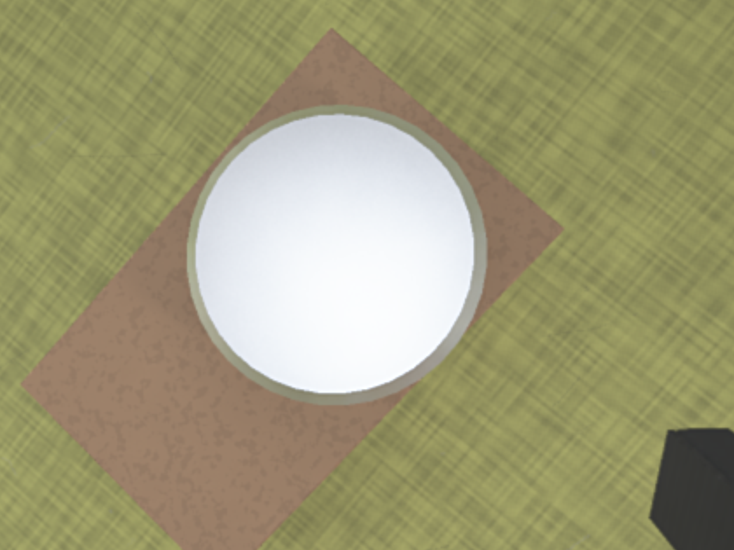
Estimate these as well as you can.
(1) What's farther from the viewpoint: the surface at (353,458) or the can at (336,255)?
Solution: The surface at (353,458)
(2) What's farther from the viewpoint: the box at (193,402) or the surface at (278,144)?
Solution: The box at (193,402)
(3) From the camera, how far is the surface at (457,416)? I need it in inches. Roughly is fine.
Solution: 10 inches
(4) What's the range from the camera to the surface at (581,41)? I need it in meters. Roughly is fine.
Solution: 0.25 meters
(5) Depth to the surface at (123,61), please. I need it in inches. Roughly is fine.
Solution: 10 inches
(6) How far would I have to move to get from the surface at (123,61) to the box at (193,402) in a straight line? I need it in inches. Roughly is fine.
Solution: 6 inches
